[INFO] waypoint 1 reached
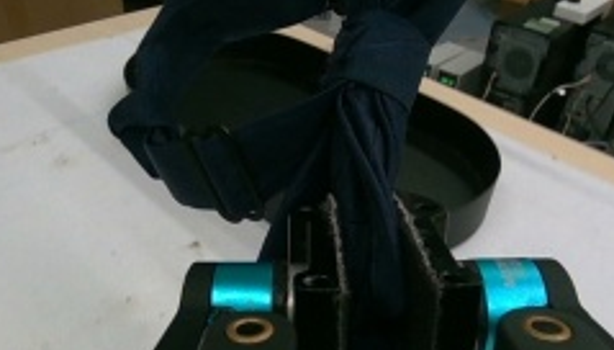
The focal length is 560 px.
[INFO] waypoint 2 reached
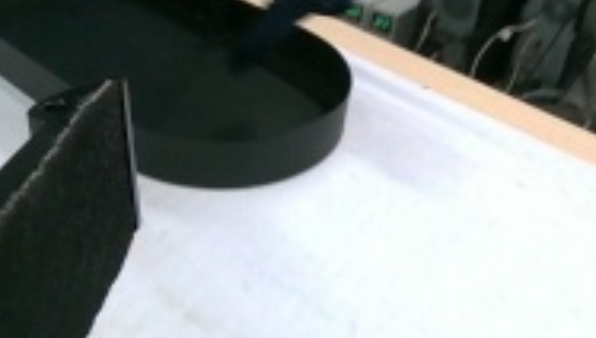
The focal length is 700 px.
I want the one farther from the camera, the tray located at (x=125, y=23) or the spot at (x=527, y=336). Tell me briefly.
the tray located at (x=125, y=23)
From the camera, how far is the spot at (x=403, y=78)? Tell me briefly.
18.8 inches.
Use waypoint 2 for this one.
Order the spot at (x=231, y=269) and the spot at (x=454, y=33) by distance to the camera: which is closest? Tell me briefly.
The spot at (x=231, y=269) is closer.
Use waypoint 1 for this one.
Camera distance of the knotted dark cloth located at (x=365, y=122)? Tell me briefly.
Depth: 3.8 inches.
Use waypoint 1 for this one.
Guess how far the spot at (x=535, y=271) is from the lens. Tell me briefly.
Close to 3.3 inches.
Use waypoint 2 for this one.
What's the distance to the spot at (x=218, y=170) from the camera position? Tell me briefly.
Roughly 13.9 inches.
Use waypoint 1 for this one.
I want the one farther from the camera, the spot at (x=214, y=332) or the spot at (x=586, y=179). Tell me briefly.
The spot at (x=586, y=179) is the more distant one.
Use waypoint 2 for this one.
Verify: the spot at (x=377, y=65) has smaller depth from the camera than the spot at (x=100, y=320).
no
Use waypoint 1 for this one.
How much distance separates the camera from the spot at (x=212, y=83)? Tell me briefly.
It's 18.4 inches away.
